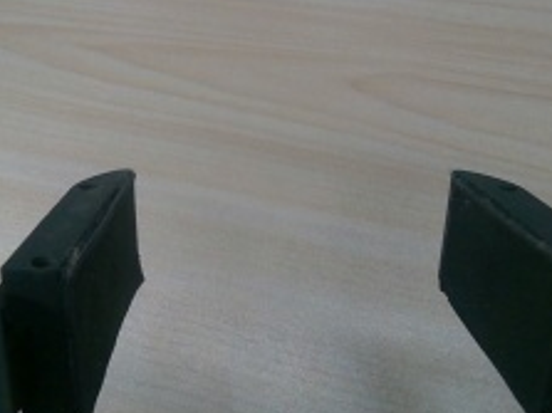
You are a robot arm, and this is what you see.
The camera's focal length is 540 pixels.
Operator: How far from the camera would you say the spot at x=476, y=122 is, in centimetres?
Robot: around 17.0 centimetres
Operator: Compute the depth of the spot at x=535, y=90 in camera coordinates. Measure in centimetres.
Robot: around 17.8 centimetres
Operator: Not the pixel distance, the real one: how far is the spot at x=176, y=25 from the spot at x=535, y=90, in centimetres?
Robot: around 12.7 centimetres
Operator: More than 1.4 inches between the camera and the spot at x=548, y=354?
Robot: yep
